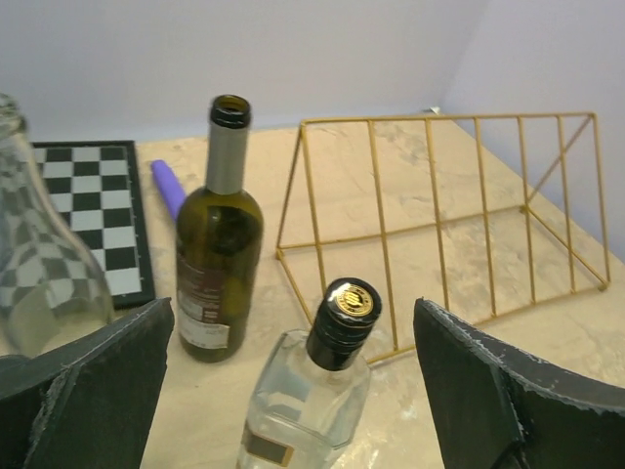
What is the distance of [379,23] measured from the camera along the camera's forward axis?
807 millimetres

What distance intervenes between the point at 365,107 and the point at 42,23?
612mm

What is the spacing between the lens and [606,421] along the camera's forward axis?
2.09 inches

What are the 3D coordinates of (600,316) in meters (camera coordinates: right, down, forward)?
(0.443, 0.125, 0.635)

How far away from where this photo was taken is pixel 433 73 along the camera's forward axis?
0.97m

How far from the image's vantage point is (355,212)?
68.7 centimetres

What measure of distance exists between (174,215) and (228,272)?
0.820 feet

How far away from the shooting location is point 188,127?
2.485 feet

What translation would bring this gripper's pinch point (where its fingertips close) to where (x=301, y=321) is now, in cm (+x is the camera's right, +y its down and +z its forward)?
(-0.7, 8.2, 36.7)

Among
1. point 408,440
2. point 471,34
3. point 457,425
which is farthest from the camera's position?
point 471,34

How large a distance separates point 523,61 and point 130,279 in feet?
2.80

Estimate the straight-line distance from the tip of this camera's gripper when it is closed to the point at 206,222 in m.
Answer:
0.20

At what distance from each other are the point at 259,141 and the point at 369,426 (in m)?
0.53

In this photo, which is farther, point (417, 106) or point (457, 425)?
point (417, 106)

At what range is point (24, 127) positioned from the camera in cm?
23.0

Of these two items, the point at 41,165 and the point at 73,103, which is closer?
the point at 41,165

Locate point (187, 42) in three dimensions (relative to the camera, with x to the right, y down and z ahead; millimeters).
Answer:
(-196, -302, 661)

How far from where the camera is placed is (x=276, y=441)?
0.25 metres

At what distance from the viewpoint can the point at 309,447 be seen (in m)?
0.25

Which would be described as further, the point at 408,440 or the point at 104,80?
the point at 104,80

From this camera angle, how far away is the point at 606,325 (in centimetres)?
62.2

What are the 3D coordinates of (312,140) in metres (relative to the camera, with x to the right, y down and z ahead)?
(0.001, -0.183, 0.817)

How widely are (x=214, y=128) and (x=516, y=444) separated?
25.2cm

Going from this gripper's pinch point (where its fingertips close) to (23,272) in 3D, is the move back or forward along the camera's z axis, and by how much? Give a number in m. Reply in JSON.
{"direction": "forward", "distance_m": 0.123}

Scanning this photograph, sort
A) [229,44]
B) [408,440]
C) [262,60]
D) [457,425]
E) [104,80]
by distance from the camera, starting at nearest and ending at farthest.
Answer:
[457,425] < [408,440] < [104,80] < [229,44] < [262,60]

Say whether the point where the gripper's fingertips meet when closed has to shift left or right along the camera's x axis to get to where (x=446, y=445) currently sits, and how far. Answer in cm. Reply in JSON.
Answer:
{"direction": "right", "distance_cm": 4.4}

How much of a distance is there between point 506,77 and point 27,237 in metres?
0.94
